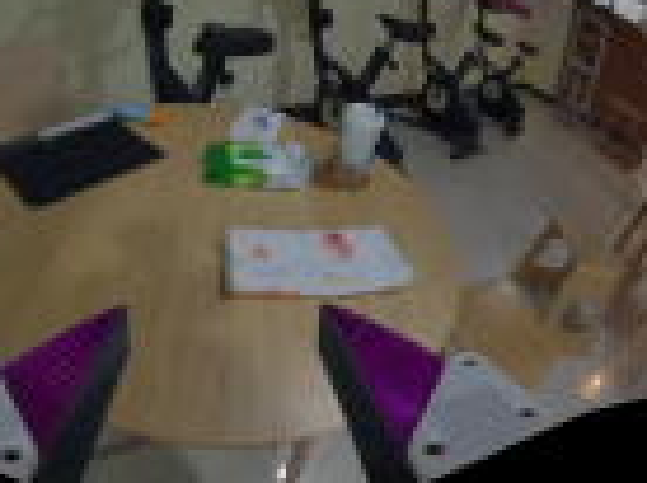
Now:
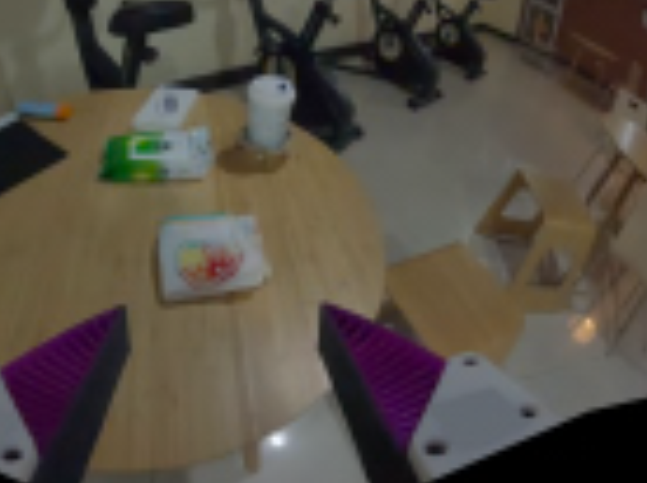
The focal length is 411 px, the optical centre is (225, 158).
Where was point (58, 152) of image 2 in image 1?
[156, 152]
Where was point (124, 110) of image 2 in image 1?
[216, 122]
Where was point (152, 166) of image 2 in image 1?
[254, 172]
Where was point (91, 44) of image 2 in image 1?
[162, 64]
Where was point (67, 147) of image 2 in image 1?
[165, 148]
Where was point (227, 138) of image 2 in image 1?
[320, 156]
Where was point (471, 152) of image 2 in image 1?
[507, 205]
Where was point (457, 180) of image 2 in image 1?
[493, 230]
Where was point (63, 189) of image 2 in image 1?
[165, 185]
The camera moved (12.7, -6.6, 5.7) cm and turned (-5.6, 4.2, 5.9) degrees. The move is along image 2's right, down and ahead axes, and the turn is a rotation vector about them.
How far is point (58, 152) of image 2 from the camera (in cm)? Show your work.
Same point in image 1: (156, 152)
Lens distortion: too large to triangulate
Depth by eye ~ 79.6 cm
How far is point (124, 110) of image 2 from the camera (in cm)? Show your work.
Same point in image 1: (216, 122)
Lens distortion: small
Without the rotation = (216, 122) rotated by (5.6, -4.2, -5.9) degrees = (180, 84)
Disparity in x = 180 - 124 = 56 px
Pixels from centre = 180 - 225 = -45 px
Depth = (focal length * move right - pixels from centre * move ahead) / disparity = (411 * 12.7 - (-45) * 5.7) / 56 = (5219.7 - (-256.5)) / 56 = 5476.2 / 56 = 97.8 cm
